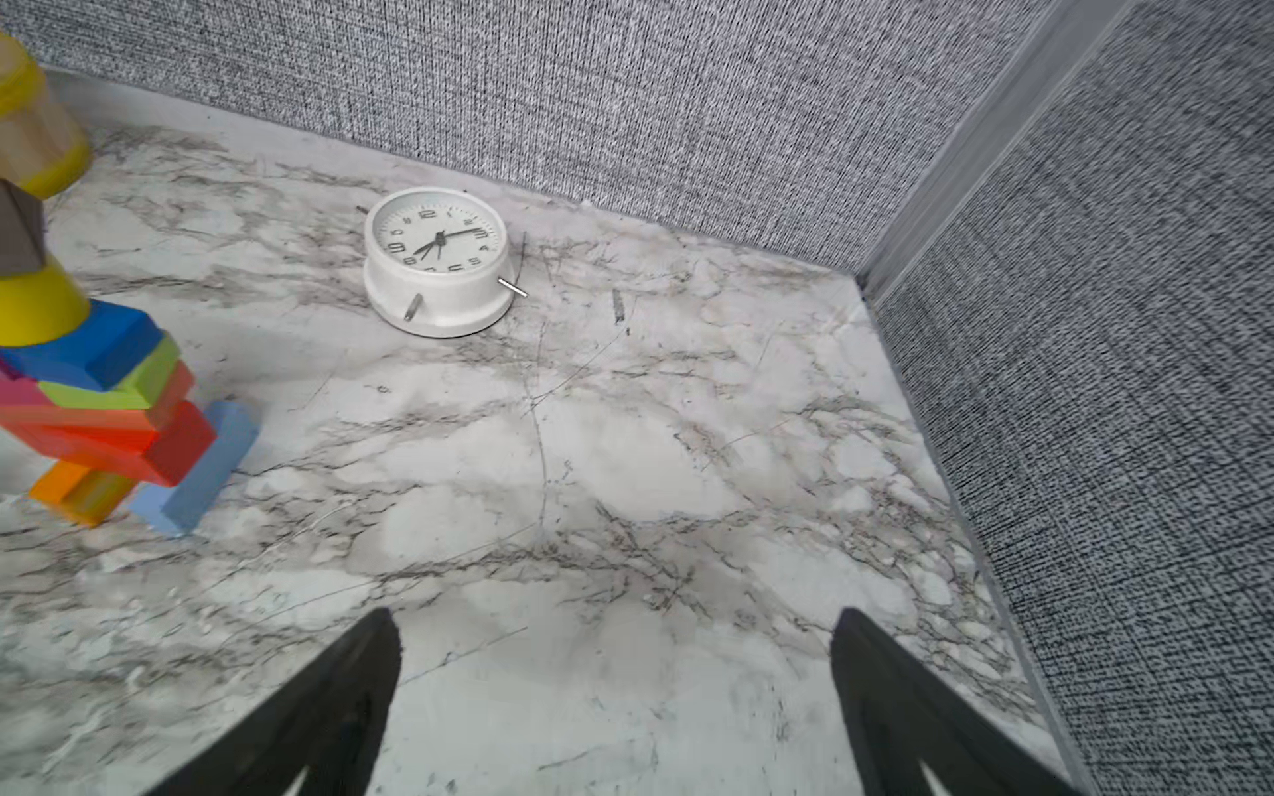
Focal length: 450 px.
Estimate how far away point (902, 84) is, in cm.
44.9
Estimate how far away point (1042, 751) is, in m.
0.27
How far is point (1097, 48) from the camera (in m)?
0.39
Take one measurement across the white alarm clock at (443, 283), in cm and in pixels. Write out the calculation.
Real span ≈ 12.0 cm
Edges: (415, 188), (459, 336)
Apparent span = √((459 − 415)² + (336 − 188)²) = 154 px
